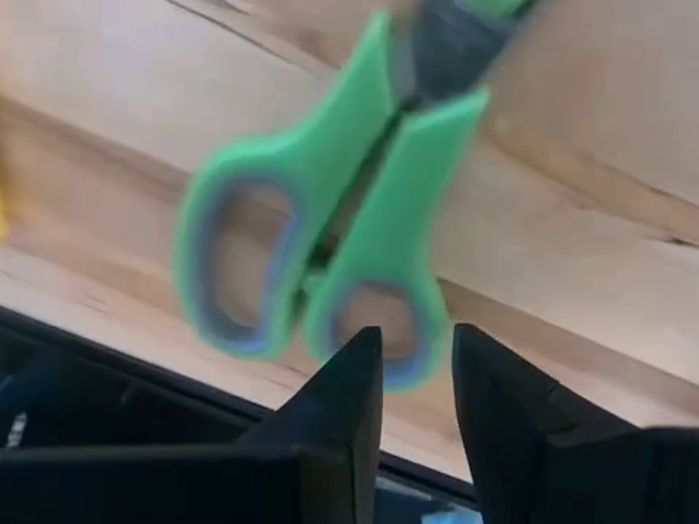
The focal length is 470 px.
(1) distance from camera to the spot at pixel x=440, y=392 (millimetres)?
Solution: It's about 155 mm away.
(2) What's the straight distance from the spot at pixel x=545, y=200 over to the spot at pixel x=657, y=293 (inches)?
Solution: I'd say 1.6 in.
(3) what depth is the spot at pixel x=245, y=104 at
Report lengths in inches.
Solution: 4.0 in or so.
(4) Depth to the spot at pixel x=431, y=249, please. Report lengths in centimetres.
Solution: The spot at pixel x=431, y=249 sits about 11.8 cm away.
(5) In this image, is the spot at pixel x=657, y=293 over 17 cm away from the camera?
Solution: Nope
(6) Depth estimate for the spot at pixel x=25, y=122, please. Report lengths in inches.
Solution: 4.7 in or so.
